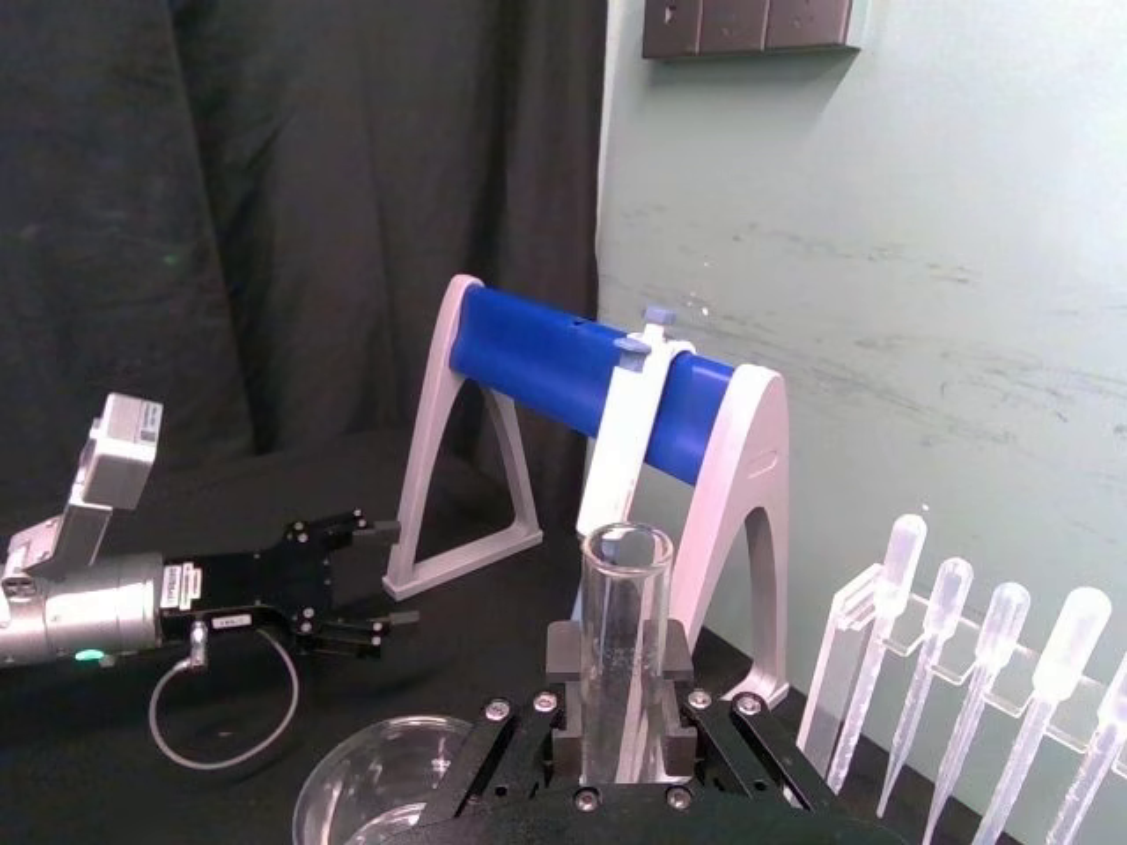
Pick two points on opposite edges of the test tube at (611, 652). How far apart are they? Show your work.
True size ≈ 1.6 cm
Edges: (582, 651), (663, 655)
Size in pixels = √((663 - 582)² + (655 - 651)²) = 81 px
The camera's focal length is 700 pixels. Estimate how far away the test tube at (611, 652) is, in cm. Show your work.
Depth = focal length · true size / size in pixels = 700 · 1.6 / 81 = 13.8 cm
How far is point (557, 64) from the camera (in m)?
0.876
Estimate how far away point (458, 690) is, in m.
0.526
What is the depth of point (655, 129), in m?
0.885
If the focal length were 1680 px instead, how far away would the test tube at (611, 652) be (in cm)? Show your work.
Depth = focal length · true size / size in pixels = 1680 · 1.6 / 81 = 33.2 cm
